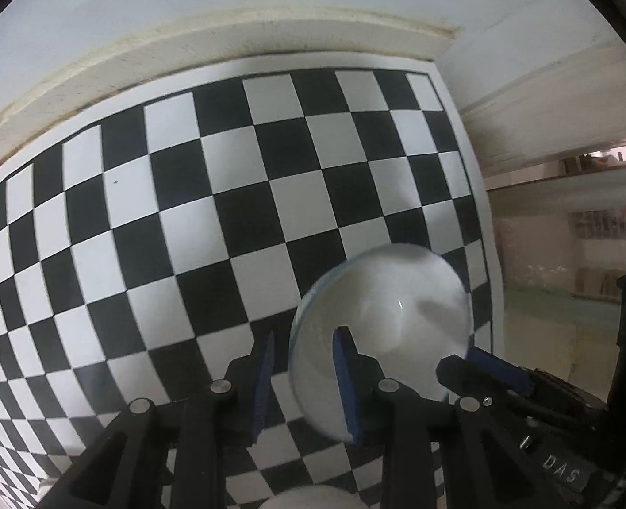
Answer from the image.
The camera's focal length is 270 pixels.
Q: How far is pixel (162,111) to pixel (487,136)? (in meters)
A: 0.354
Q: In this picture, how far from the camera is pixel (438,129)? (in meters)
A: 0.234
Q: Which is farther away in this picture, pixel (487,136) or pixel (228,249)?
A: pixel (487,136)
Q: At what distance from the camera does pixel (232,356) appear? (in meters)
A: 0.183
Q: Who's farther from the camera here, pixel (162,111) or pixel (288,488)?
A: pixel (288,488)
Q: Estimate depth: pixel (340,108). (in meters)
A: 0.203
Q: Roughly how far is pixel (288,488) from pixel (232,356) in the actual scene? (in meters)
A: 0.164
